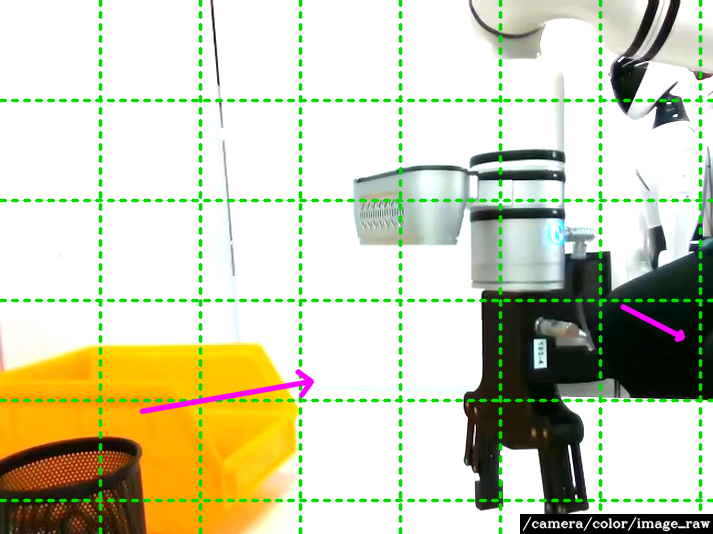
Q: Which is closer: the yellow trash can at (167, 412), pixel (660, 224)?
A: The yellow trash can at (167, 412).
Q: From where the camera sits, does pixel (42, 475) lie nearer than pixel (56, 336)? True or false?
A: True.
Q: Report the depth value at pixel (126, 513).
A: 363 mm.
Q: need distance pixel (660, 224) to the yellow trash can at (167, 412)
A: 1763 mm.
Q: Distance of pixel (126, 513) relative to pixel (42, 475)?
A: 73 mm.
